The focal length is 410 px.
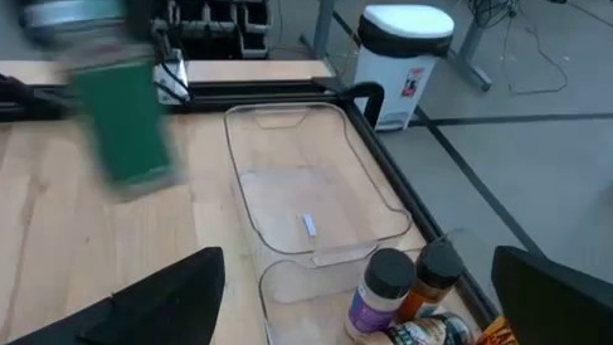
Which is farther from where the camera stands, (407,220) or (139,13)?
(407,220)

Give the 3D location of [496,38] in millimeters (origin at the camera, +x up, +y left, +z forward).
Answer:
(1223, -1738, 3717)

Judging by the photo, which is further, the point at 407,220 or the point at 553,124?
the point at 553,124

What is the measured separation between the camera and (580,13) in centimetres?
470.5

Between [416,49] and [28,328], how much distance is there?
185.9cm

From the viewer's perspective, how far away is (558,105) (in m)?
2.860

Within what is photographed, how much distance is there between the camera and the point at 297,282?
47.9cm

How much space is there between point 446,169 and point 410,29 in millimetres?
712

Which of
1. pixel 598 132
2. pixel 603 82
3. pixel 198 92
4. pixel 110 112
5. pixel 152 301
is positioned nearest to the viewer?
pixel 152 301

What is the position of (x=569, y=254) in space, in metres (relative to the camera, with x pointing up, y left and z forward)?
(-0.362, -1.154, 1.725)

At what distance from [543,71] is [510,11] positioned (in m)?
1.190

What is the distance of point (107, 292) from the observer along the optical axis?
43.7 cm

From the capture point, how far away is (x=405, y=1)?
3.845 meters

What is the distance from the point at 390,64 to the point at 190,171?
5.097 feet

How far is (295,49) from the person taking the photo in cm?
287.1

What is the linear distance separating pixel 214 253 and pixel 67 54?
16.5 centimetres

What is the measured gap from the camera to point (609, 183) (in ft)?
7.220

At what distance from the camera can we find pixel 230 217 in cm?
54.2

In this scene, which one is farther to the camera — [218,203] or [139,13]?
[218,203]

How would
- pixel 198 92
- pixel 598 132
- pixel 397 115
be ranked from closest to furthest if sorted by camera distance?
pixel 198 92
pixel 397 115
pixel 598 132

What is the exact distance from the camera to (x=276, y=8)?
3.404 m

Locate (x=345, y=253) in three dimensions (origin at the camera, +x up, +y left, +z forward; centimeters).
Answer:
(-10.6, -5.1, 52.3)

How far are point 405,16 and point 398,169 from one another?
4.972ft
